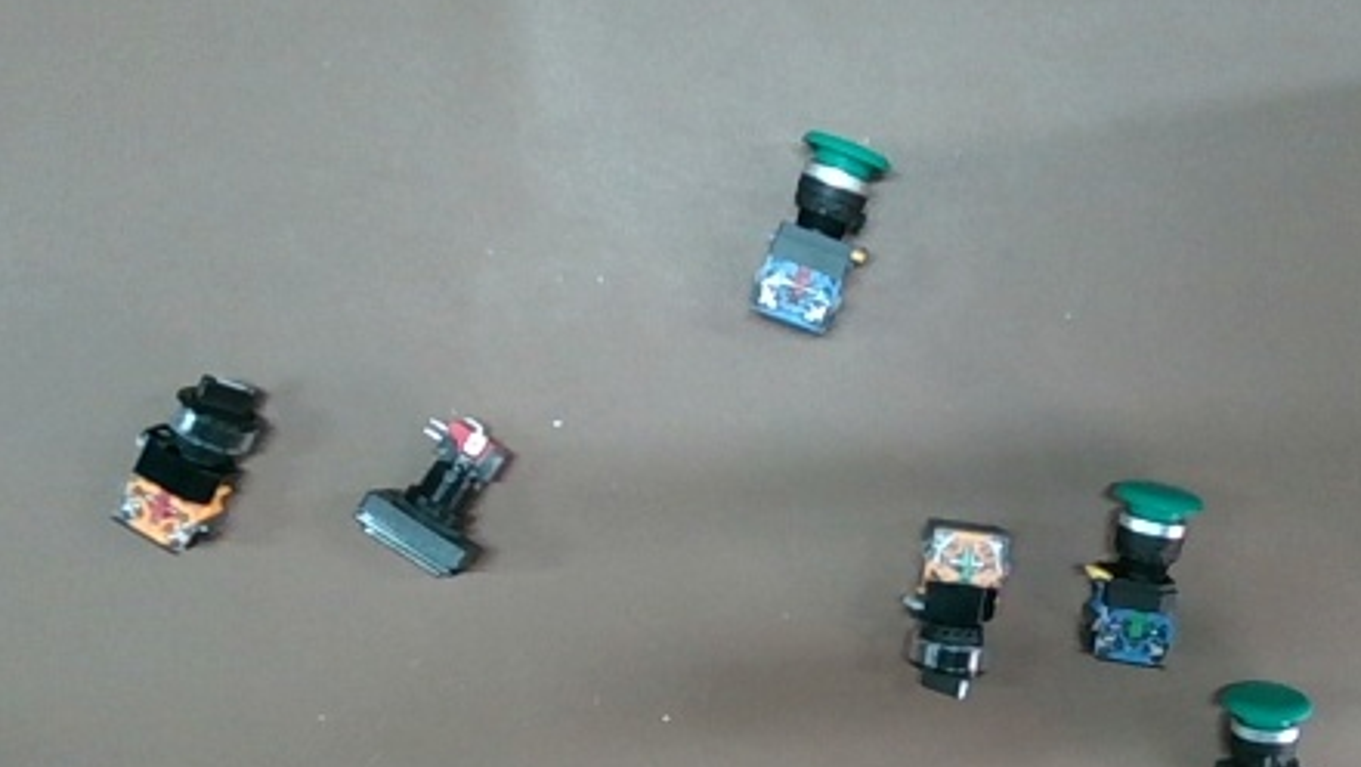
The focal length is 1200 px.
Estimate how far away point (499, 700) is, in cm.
56.2
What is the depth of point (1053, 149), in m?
0.510
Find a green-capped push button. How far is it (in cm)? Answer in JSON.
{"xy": [1257, 703], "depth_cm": 53.8}
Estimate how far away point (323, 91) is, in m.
0.509
